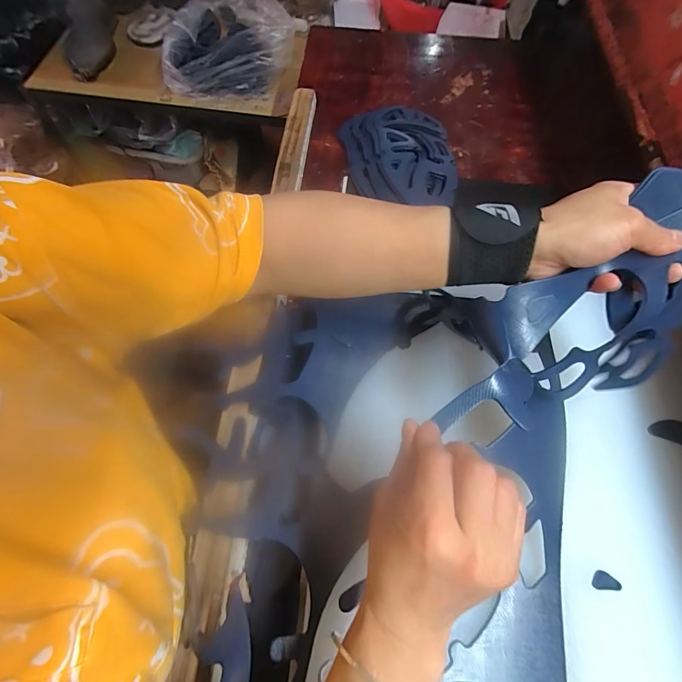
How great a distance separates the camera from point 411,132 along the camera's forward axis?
0.506 metres

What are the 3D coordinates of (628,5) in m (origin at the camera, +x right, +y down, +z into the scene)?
(0.373, -0.438, 0.432)

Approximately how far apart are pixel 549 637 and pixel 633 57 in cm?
62.7

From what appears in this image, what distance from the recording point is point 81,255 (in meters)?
0.174

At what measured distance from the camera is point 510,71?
0.626 meters

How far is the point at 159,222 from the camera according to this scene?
0.654ft

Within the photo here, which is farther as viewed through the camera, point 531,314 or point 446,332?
point 446,332

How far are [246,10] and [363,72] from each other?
1.776 feet

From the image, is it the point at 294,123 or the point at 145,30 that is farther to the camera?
the point at 145,30

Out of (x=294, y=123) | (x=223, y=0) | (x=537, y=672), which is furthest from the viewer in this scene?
(x=223, y=0)

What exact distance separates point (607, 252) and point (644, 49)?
40.9cm

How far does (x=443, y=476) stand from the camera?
190 mm

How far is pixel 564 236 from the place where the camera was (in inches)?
8.47

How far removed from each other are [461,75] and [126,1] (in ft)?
3.230

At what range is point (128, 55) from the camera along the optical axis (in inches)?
35.88

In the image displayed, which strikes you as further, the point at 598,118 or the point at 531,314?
the point at 598,118

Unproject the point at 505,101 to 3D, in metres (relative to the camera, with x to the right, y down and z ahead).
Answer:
(0.286, -0.420, 0.587)

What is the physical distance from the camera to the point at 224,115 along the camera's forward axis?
88.6 cm

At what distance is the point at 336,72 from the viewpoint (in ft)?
1.924

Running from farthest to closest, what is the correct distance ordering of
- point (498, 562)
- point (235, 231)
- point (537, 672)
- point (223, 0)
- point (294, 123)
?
1. point (223, 0)
2. point (294, 123)
3. point (537, 672)
4. point (235, 231)
5. point (498, 562)

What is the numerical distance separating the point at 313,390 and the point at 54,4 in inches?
55.91

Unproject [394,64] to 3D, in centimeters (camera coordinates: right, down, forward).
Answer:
(10.1, -52.1, 62.1)

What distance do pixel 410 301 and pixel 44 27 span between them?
4.532 ft
